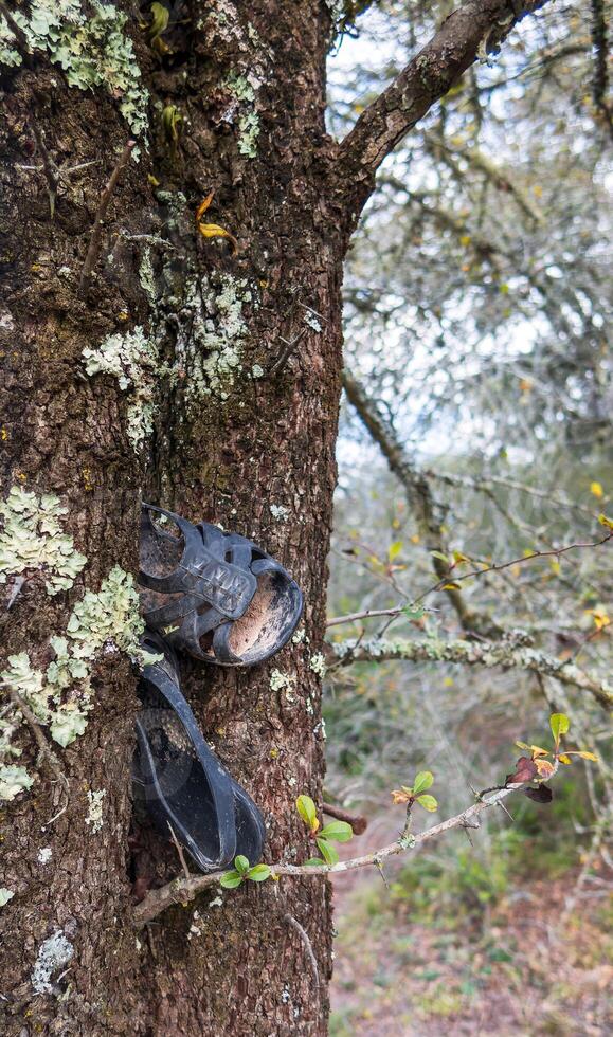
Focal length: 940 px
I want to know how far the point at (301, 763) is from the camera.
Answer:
In this image, the depth of the point at (301, 763) is roughly 711 mm.
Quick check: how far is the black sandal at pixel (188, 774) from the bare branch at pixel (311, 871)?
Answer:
The straight-line distance between the black sandal at pixel (188, 774) and the bare branch at pixel (311, 871) is 116 mm.
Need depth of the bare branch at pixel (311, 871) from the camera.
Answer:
The camera is separated from the bare branch at pixel (311, 871) by 634 mm.
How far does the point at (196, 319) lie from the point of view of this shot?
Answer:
Along the camera's viewing axis, the point at (196, 319) is 705 mm out.
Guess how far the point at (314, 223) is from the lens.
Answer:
The estimated depth of the point at (314, 223) from the camera is 727 mm.
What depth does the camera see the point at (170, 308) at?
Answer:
Along the camera's viewing axis, the point at (170, 308) is 704 mm out.
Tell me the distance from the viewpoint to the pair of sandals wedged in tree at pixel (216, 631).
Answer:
The distance from the camera to the pair of sandals wedged in tree at pixel (216, 631) comes out to 658 mm.
